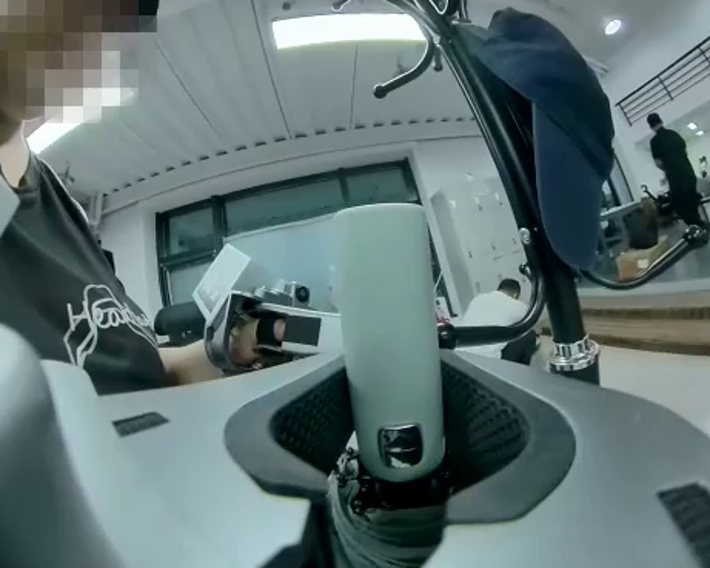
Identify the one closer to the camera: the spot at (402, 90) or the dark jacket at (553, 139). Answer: the dark jacket at (553, 139)
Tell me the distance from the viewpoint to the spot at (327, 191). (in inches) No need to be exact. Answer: 116 in
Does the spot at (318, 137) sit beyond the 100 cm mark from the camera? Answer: yes
